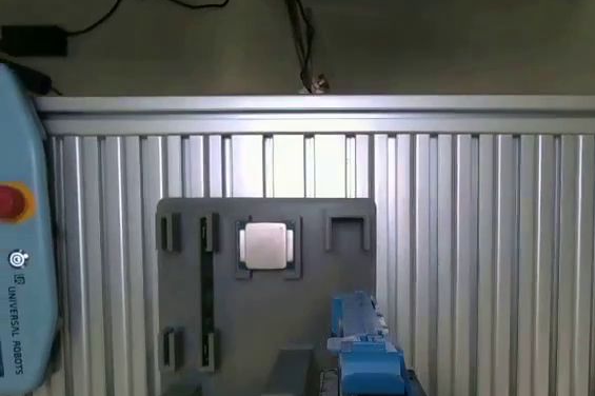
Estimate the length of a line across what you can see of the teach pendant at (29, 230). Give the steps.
Real span: about 26.7 cm
Endpoints: (29, 96), (29, 392)
Apparent span = 392 - 96 = 296 px
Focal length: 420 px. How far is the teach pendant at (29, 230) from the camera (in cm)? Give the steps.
Distance = focal length * real span / apparent span = 420 * 26.7 / 296 = 37.9 cm
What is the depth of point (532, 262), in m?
0.40
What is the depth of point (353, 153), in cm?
39.7
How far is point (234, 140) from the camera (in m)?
0.39
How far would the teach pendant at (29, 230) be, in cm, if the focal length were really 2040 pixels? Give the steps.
Distance = focal length * real span / apparent span = 2040 * 26.7 / 296 = 184.0 cm
